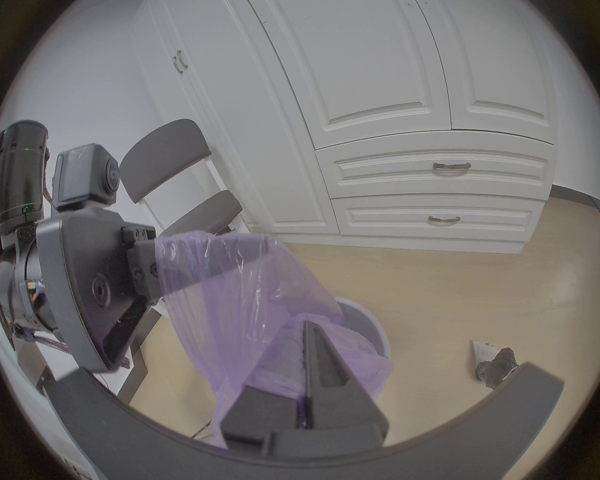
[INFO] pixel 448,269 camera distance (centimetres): 45.4
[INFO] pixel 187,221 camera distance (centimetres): 44.4
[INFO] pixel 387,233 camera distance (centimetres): 58.2
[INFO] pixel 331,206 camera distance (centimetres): 61.4
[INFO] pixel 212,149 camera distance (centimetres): 64.8
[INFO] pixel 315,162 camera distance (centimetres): 51.1
